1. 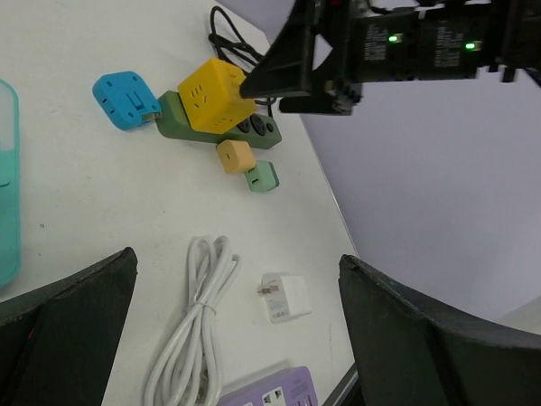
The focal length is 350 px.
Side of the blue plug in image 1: left.
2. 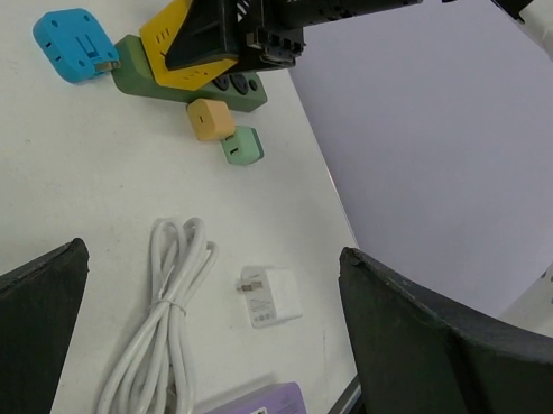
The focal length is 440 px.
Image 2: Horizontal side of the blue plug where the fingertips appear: right
